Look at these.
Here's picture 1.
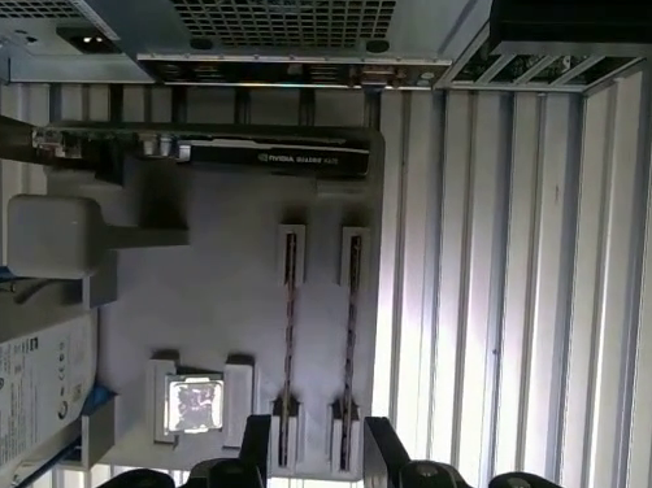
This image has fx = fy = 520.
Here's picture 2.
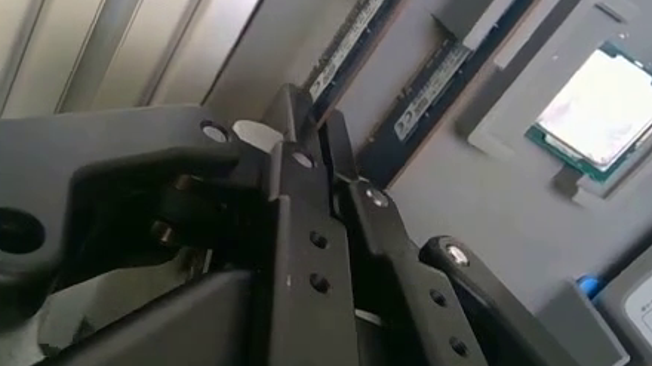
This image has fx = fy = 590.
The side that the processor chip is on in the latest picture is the right.
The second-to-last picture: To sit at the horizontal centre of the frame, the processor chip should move right.
